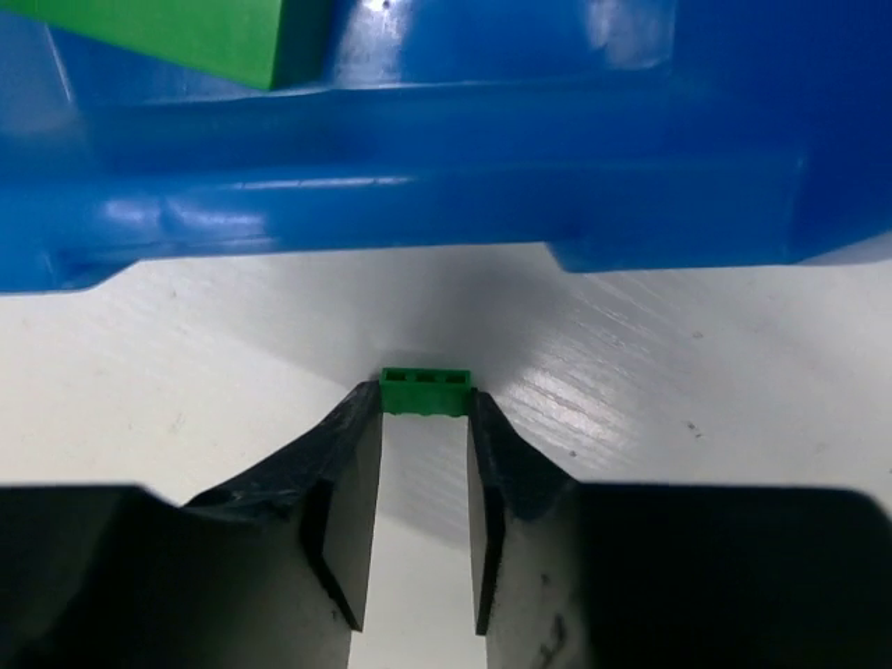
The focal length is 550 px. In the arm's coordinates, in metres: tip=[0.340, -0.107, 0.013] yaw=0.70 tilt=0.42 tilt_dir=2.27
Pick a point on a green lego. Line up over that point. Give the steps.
Green lego: at (410, 390)
Where the gripper would land: (423, 400)
Error right in the image ≈ -0.004 m
Error up in the image ≈ 0.005 m
Image right, in the arm's axes = (cos(yaw), sin(yaw)) = (cos(0.70), sin(0.70)) = (0.765, 0.644)
Image up, in the arm's axes = (-sin(yaw), cos(yaw)) = (-0.644, 0.765)
Move = error right × image right + error up × image up = -0.004 × (0.765, 0.644) + 0.005 × (-0.644, 0.765) = (-0.006, 0.001) m
Goal = tip + move = (0.340, -0.107) + (-0.006, 0.001) = (0.334, -0.106) m
Length of the move = √((-0.006)² + 0.001²) = 0.006 m
Lined up before moving (within 0.02 m)? 0.006 < 0.02, so yes
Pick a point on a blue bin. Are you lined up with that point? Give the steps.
Blue bin: at (627, 133)
Where the gripper would land: (423, 400)
Error right in the image ≈ 0.033 m
Error up in the image ≈ 0.073 m
Image right, in the arm's axes = (cos(yaw), sin(yaw)) = (cos(0.70), sin(0.70)) = (0.765, 0.644)
Image up, in the arm's axes = (-sin(yaw), cos(yaw)) = (-0.644, 0.765)
Move = error right × image right + error up × image up = 0.033 × (0.765, 0.644) + 0.073 × (-0.644, 0.765) = (-0.022, 0.077) m
Goal = tip + move = (0.340, -0.107) + (-0.022, 0.077) = (0.318, -0.030) m
Length of the move = √((-0.022)² + 0.077²) = 0.080 m
Lined up (within 0.02 m)? 0.080 ≥ 0.02, so no
